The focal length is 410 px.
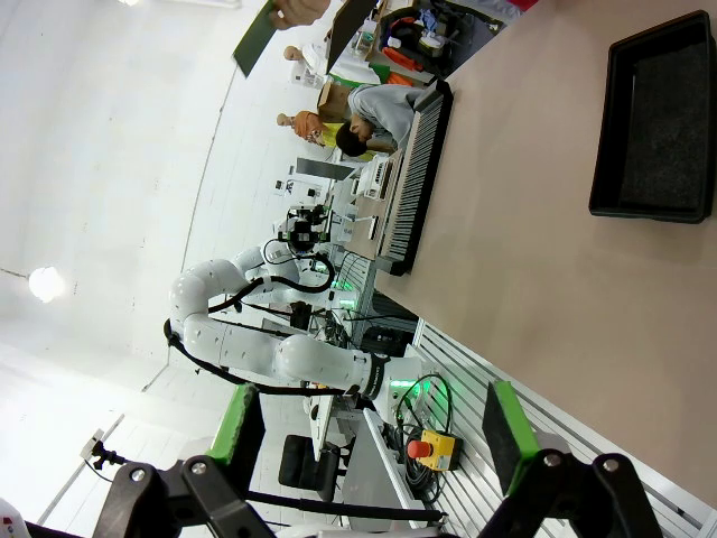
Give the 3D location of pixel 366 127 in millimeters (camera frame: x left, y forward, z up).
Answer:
(-39, 2501, 990)

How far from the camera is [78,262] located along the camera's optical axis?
4.71m

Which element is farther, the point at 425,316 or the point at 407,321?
the point at 407,321

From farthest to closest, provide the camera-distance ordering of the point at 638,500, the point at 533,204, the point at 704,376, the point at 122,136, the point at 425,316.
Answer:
1. the point at 122,136
2. the point at 425,316
3. the point at 533,204
4. the point at 704,376
5. the point at 638,500

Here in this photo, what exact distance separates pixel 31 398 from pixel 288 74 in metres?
5.05

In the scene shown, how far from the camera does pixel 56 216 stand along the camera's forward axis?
450.0 cm

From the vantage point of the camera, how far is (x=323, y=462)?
287.7 cm

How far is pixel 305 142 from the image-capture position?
520.6 cm

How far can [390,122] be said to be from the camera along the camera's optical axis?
2.37 meters

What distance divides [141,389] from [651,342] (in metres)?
5.09

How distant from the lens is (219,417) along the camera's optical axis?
429.7 centimetres

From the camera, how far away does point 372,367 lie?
1.04 meters

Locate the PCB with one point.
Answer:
(258, 42)

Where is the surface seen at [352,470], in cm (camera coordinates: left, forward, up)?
(2.9, 127.5, -65.2)

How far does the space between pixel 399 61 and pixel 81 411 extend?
4.81m

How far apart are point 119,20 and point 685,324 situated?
259.80 inches

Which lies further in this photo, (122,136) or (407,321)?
(122,136)

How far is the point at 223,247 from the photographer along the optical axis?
5.22 meters
